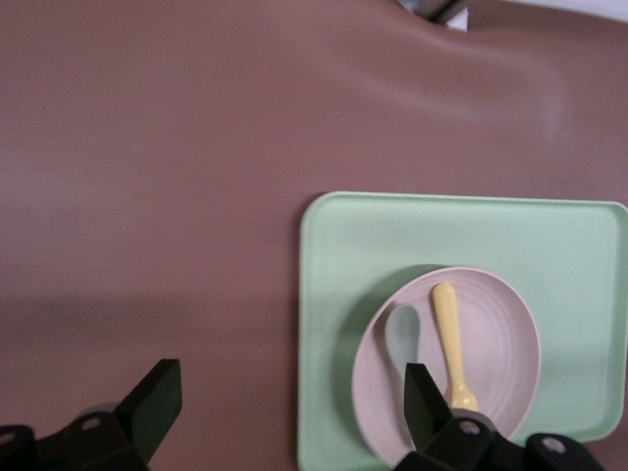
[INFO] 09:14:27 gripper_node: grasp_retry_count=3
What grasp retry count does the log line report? The log line reports a grasp retry count of 3.
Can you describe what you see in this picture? A light green tray on a brownish-pink surface holds a pink plate with a grey spoon and a yellow utensil on it, with my black gripper fingers at the bottom edge.
Does the TCP fall short of the plate at (500, 334) after 0.4 m along its heading? No.
Where does the plate at (500, 334) sit laterally compared with the fingertips, in m? 0.192 to the right
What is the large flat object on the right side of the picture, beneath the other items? A light green tray.
